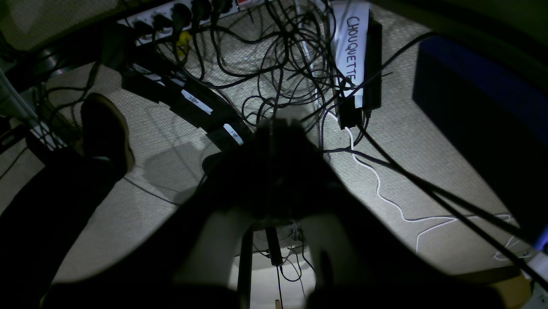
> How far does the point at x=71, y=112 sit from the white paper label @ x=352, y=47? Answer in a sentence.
As the crow flies, the white paper label @ x=352, y=47 to the point at x=71, y=112 is 0.860 metres.
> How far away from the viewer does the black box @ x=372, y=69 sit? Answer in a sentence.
The photo places the black box @ x=372, y=69 at a depth of 0.599 metres.
